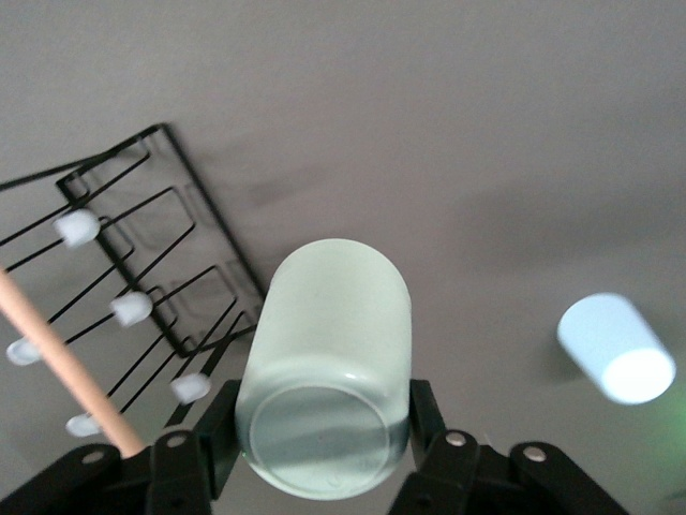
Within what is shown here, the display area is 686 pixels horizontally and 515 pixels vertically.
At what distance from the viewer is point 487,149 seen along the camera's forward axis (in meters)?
0.367

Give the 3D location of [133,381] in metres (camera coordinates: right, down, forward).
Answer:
(-0.262, 0.151, 0.508)

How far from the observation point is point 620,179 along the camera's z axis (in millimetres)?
369

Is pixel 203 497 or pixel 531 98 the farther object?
pixel 531 98

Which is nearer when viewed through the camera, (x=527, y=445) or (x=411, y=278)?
(x=527, y=445)

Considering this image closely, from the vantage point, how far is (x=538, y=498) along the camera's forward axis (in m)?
0.093

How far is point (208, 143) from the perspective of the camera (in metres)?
0.385

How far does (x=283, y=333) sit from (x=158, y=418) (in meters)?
0.487

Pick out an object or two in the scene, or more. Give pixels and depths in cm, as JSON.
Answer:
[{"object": "light blue cup", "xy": [619, 349], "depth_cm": 35.4}]

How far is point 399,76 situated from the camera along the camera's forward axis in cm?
34.9

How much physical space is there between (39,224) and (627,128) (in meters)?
0.574

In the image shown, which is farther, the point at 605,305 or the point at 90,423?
the point at 605,305

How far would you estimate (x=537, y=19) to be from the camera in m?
0.324

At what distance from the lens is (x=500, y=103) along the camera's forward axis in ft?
1.153

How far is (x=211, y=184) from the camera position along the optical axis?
1.315 ft

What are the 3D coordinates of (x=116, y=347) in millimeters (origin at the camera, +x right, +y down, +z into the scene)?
(-274, 105, 492)

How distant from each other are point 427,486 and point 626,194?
387 millimetres

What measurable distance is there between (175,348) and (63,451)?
27.6 cm
